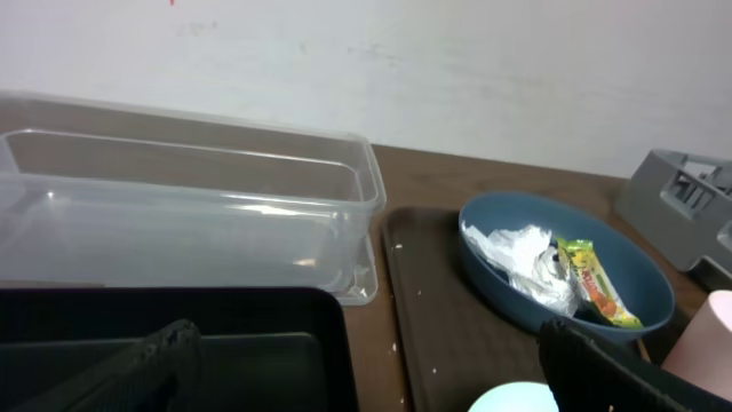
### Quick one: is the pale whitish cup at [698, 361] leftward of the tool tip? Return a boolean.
false

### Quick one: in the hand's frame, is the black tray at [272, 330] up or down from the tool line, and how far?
down 5.3 inches

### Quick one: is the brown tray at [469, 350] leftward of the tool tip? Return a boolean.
false

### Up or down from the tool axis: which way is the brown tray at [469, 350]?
down

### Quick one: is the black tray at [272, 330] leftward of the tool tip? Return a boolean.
true

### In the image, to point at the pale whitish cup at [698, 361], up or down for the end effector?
down

